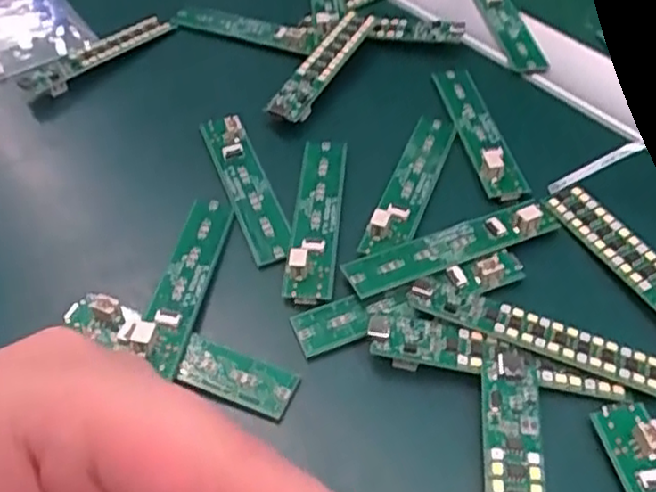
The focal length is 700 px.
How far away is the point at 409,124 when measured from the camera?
297mm

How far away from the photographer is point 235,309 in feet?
0.796

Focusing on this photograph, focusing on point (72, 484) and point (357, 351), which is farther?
point (357, 351)

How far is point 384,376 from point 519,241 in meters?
0.073

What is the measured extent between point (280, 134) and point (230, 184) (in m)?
0.037

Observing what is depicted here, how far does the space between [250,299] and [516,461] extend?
0.103m

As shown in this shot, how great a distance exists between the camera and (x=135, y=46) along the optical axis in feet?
1.113

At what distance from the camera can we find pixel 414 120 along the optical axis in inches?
11.77

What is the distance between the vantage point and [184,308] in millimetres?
241

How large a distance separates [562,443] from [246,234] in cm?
13.2

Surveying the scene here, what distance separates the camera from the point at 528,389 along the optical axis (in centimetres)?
21.5

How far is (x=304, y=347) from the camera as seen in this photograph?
234 mm

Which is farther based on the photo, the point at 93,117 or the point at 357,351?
the point at 93,117

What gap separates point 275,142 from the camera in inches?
11.67

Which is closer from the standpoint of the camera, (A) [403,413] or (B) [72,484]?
(B) [72,484]

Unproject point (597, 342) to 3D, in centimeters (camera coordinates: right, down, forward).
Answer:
(8.8, 3.2, 22.8)

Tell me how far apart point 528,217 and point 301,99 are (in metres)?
0.111

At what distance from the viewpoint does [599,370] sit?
0.220m

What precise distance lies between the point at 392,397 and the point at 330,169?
10.2cm

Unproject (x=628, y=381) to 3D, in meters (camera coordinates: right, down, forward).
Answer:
(0.094, 0.043, 0.218)

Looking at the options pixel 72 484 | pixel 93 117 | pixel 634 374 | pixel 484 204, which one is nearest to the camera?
pixel 72 484

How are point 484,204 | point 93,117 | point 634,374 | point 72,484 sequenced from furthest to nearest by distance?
point 93,117 → point 484,204 → point 634,374 → point 72,484

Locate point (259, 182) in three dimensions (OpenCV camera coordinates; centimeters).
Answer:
(-2.7, -2.6, 27.9)
